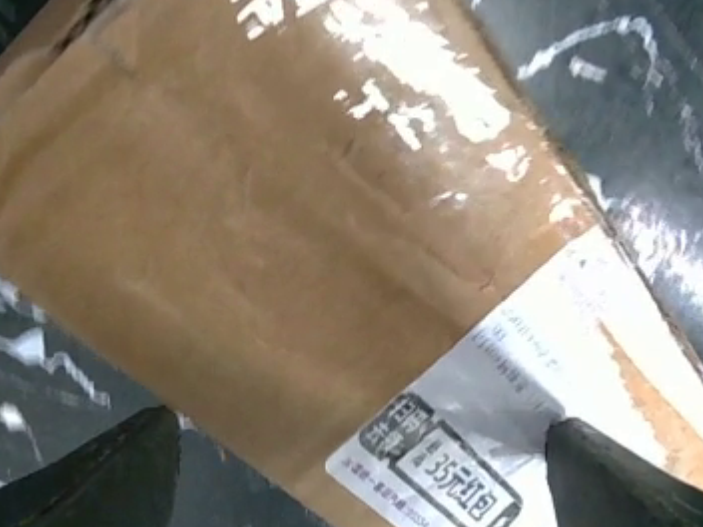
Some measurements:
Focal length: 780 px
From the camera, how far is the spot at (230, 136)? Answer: 106 mm.
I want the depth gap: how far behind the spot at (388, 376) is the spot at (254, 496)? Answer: 97 mm.
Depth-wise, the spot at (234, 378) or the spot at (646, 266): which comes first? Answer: The spot at (234, 378).
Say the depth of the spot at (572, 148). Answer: 206 mm.
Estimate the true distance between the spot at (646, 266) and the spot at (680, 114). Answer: 45 mm.
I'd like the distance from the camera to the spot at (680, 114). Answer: 210 mm.
